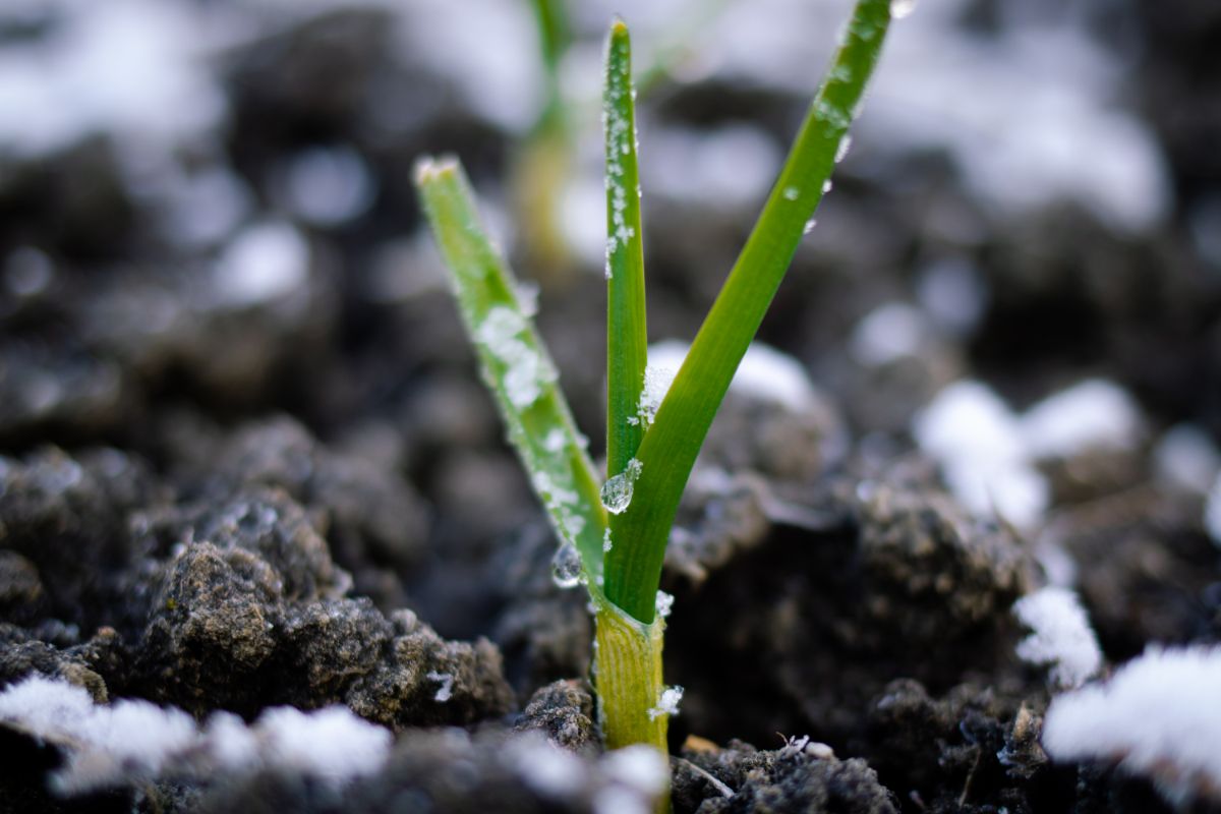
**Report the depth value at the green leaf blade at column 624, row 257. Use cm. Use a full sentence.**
The green leaf blade at column 624, row 257 sits 12.6 cm from the camera.

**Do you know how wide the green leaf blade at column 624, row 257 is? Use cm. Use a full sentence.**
The width across the green leaf blade at column 624, row 257 works out to 0.3 cm.

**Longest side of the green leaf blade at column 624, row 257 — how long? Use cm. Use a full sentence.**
The overall length of the green leaf blade at column 624, row 257 works out to 5.0 cm.

